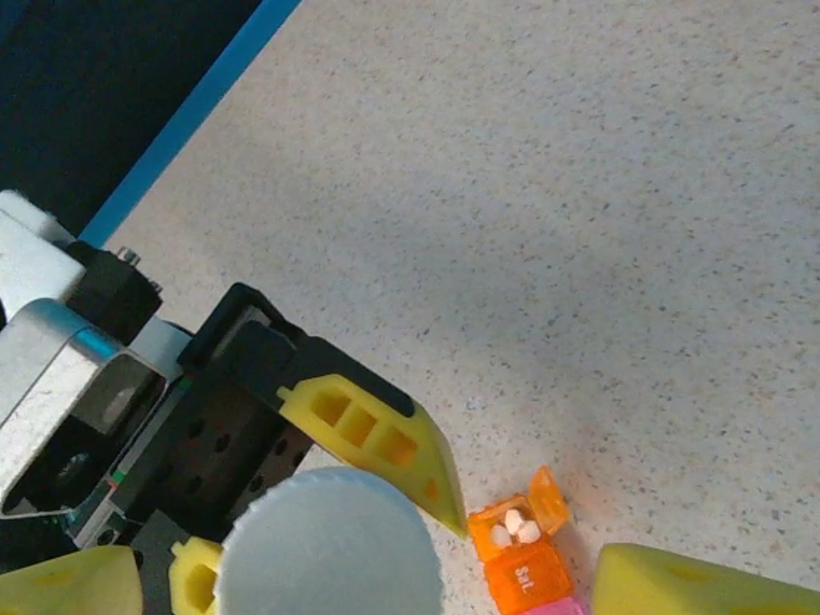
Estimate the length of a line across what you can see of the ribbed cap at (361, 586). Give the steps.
True size ≈ 4.0 cm
Edges: (216, 586), (441, 586)
Size in pixels = 441 - 216 = 225 px
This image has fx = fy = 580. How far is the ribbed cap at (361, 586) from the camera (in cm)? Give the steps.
Depth = focal length * true size / size in pixels = 580 * 4.0 / 225 = 10.3 cm
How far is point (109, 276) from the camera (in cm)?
13.2
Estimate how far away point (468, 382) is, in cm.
38.0
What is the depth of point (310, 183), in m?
0.515
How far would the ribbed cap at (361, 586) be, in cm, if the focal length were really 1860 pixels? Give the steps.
Depth = focal length * true size / size in pixels = 1860 * 4.0 / 225 = 33.1 cm
